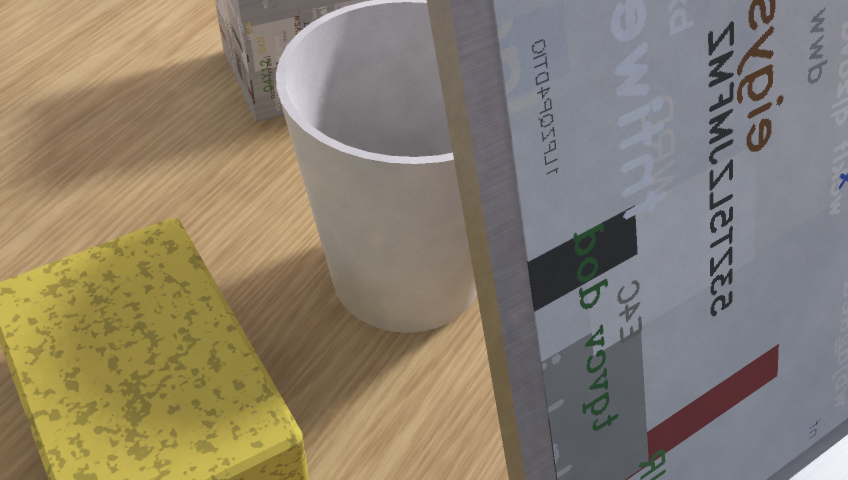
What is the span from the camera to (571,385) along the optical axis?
0.22 m

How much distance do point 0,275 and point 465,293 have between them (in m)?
0.19

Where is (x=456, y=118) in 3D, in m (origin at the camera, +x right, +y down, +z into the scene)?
(0.006, -0.024, 0.175)

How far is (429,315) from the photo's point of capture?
341 millimetres

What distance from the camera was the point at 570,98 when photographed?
183 mm

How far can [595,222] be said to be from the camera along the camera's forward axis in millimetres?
201

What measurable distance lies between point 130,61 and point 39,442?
0.804 feet

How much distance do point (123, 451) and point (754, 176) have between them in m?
0.19

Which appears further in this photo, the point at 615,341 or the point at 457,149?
the point at 615,341

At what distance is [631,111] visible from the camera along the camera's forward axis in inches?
7.64

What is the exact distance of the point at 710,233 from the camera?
225 mm

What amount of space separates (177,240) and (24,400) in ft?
0.25

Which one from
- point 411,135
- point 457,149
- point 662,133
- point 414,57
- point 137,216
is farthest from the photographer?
point 137,216

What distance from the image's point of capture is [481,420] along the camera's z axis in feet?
1.06

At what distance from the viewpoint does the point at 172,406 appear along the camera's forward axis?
0.28 m

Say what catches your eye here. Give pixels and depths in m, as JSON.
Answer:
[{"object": "cup", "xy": [374, 197], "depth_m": 0.281}]

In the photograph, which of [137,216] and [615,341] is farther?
[137,216]

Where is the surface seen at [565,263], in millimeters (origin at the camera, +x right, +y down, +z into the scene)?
(31, 5, 200)
